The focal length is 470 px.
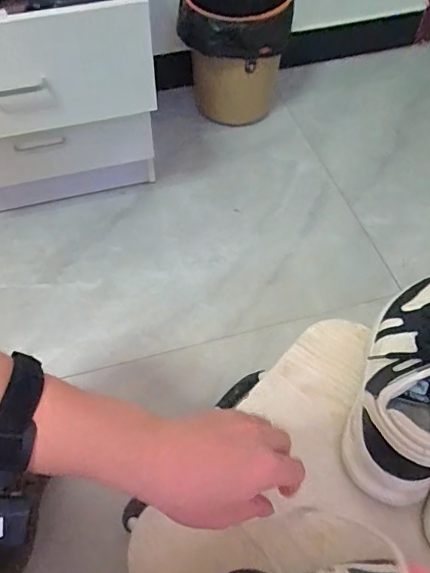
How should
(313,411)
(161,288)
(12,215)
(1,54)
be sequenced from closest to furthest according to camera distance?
(313,411) → (1,54) → (161,288) → (12,215)

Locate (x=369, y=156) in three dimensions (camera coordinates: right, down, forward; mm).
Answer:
(382, -322, 1211)

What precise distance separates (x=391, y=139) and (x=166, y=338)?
32.83 inches

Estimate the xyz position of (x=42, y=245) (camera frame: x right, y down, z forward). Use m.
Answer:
(-0.385, -0.092, 1.043)

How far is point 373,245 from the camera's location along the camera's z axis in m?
1.021

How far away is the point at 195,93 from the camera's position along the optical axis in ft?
4.103

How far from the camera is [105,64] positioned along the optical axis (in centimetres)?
78.7

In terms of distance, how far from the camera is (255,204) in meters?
1.112

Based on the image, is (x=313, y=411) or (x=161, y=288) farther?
(x=161, y=288)

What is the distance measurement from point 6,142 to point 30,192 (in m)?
0.184

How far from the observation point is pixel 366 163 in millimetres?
1185

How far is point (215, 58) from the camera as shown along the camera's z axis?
1115 millimetres

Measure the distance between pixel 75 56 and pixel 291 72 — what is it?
2.540ft

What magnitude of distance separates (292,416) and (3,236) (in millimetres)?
804

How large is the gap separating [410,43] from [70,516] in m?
1.525

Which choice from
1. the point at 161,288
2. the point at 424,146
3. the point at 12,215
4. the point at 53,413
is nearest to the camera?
the point at 53,413

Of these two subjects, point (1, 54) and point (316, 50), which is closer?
point (1, 54)

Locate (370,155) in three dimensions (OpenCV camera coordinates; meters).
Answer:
(0.384, -0.324, 1.212)

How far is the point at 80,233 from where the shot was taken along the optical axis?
1072 mm

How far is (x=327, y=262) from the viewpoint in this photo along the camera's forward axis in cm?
101.4

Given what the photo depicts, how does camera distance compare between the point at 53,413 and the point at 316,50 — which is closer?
the point at 53,413

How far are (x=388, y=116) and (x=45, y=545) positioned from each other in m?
1.288

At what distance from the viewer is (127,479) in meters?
0.294
